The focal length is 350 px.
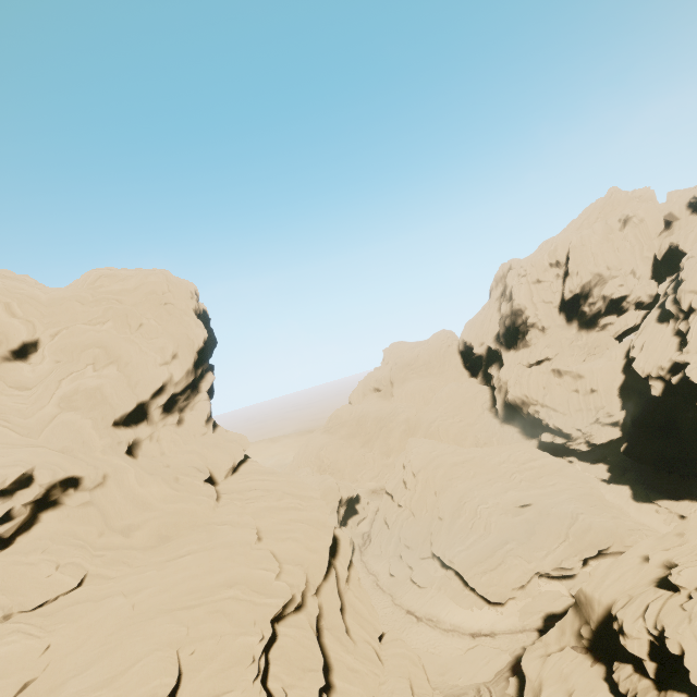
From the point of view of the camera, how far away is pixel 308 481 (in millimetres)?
54938

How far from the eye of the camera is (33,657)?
16953 mm

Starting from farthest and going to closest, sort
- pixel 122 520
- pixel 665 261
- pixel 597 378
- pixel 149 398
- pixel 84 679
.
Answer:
1. pixel 665 261
2. pixel 597 378
3. pixel 149 398
4. pixel 122 520
5. pixel 84 679

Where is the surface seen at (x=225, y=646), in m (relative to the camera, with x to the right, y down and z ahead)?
(-6.41, 15.57, 18.22)

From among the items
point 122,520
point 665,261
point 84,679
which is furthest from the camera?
point 665,261

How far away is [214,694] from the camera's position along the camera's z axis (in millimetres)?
16641

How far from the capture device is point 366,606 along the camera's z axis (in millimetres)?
28594

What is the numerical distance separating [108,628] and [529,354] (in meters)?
69.8

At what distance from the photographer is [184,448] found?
2919cm

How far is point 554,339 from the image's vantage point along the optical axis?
66.0 meters

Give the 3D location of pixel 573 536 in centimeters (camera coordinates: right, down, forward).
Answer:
(2486, 2077, 3853)

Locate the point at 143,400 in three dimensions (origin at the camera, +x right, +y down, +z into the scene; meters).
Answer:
(-16.14, 4.07, 27.41)

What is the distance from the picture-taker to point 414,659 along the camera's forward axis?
26922 mm

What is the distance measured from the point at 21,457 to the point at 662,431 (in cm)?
7302

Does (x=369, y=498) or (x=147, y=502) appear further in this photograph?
(x=369, y=498)

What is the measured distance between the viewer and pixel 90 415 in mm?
24531

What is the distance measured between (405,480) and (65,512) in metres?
41.2

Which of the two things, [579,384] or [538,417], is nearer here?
[579,384]

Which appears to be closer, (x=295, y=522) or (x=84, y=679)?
(x=84, y=679)

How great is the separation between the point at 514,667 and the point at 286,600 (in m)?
22.5

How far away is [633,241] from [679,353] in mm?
29863

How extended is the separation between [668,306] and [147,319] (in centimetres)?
6871

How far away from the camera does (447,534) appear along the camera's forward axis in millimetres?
42344
